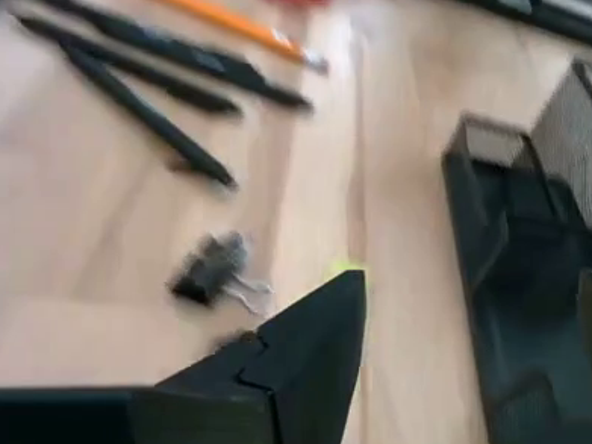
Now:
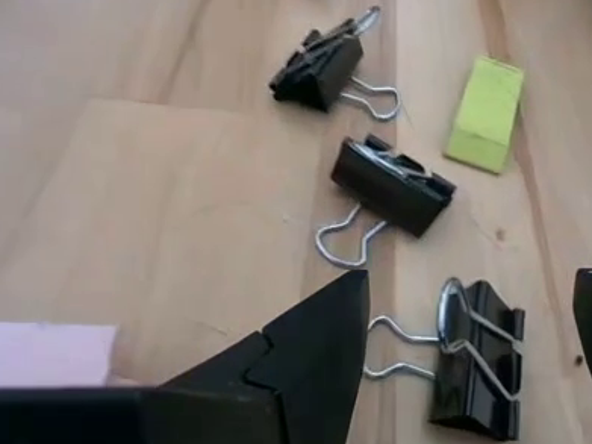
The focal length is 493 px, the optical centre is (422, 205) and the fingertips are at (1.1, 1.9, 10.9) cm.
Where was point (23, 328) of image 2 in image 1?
out of view
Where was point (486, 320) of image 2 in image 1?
out of view
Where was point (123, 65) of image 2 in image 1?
[51, 263]
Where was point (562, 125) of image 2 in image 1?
[396, 315]
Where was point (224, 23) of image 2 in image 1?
[141, 225]
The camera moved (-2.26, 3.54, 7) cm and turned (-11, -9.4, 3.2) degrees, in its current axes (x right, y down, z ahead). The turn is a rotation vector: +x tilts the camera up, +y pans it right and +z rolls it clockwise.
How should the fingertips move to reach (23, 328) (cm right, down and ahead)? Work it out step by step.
Match in image 1: out of view, so can't triangulate
Depth: about 9.7 cm
Right of the camera: about -8.0 cm
Down from the camera: about 2.5 cm
From the fingertips = (right, down, depth) - fingertips = (-8.0, 2.5, 9.7) - (1.1, 1.9, 10.9) = (-9.1, 0.6, -1.2) cm
Would the fingertips close on that exact spot? no
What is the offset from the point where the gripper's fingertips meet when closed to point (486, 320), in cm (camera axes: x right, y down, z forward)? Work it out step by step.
Match in image 1: out of view, so can't triangulate
Depth: about 12.3 cm
Right of the camera = (x - centre x) * depth / focal length = (486 - 422) * 12.3 / 493 = 1.6 cm
Down from the camera = (y - centre y) * depth / focal length = (320 - 205) * 12.3 / 493 = 2.9 cm
From the fingertips = (right, down, depth) - fingertips = (1.6, 2.9, 12.3) - (1.1, 1.9, 10.9) = (0.5, 1.0, 1.4) cm
Would the fingertips close on that exact spot? maybe
